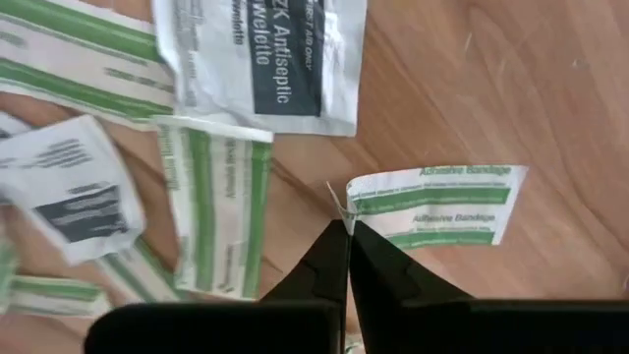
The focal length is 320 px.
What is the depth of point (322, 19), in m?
0.08
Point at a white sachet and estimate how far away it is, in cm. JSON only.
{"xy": [66, 182], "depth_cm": 11.9}
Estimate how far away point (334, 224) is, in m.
0.10
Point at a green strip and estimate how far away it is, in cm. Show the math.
Position in the image: (394, 202)
Endpoints: (356, 204), (508, 193)
Size in the image = √((508 - 356)² + (204 - 193)²) = 152 px
Physical size ≈ 5.3 cm
Depth = focal length × physical size / size in the image = 320 × 5.3 / 152 = 11.2 cm
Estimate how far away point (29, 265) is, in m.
0.15
